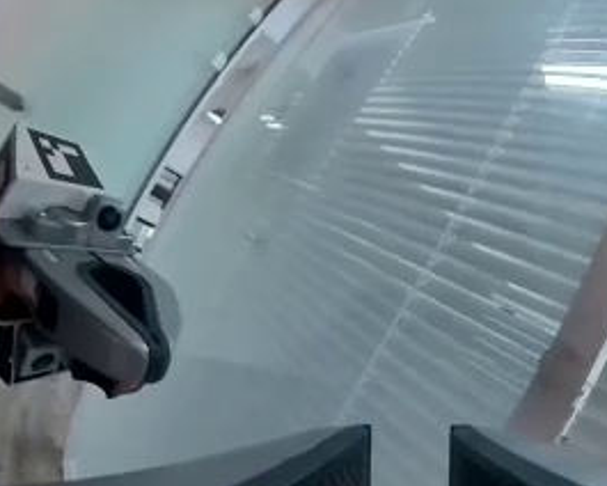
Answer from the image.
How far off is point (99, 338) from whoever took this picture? Looks like 16.2 centimeters.
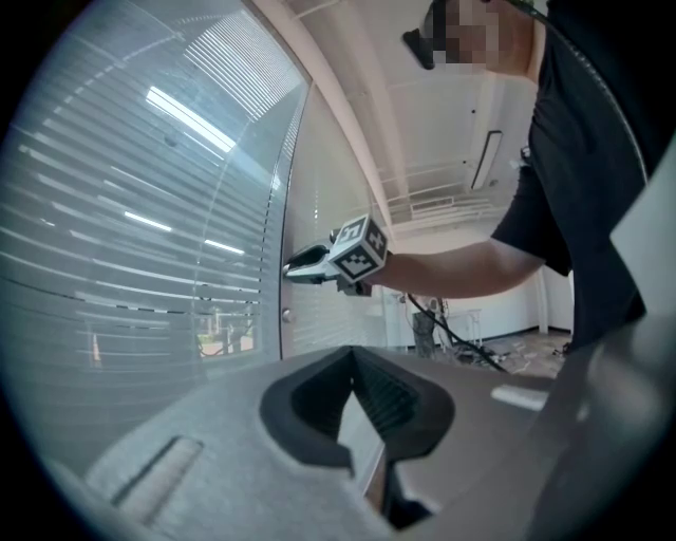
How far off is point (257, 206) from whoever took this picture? Looks like 30.9 centimeters.
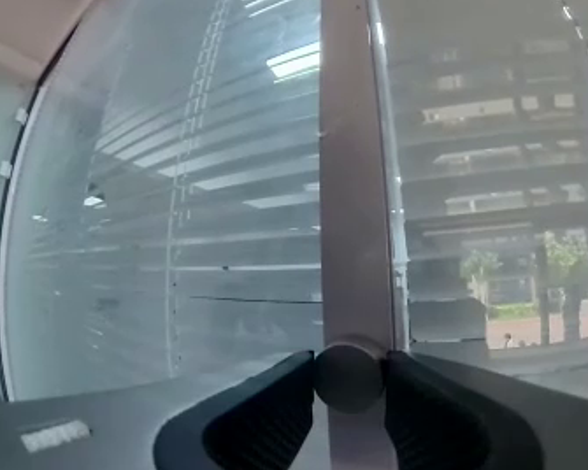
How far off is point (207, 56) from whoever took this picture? Looks like 24.4 centimeters.
